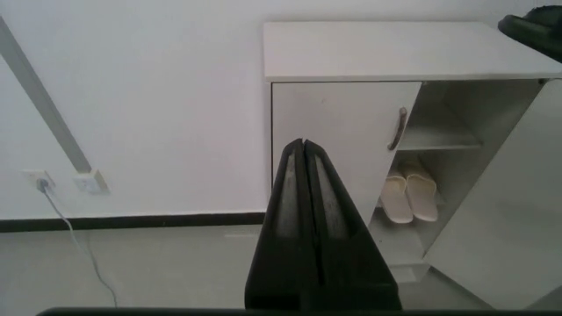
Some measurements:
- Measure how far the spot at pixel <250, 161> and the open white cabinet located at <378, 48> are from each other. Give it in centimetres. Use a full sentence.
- Taking depth into account, the spot at pixel <250, 161> and the open white cabinet located at <378, 48> are 55.4 centimetres apart.
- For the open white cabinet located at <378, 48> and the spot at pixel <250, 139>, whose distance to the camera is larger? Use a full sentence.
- Out of the open white cabinet located at <378, 48> and the spot at pixel <250, 139>, the one further from the camera is the spot at pixel <250, 139>.
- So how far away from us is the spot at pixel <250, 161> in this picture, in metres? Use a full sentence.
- Seen from the camera, the spot at pixel <250, 161> lies at a depth of 0.963 metres.
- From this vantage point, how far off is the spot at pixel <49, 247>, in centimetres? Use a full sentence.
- Looking through the camera, the spot at pixel <49, 247> is about 109.0 centimetres away.
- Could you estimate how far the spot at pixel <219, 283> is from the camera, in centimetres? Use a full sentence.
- Relative to the camera, the spot at pixel <219, 283> sits at a depth of 102.0 centimetres.
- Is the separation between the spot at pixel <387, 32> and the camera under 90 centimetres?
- Yes
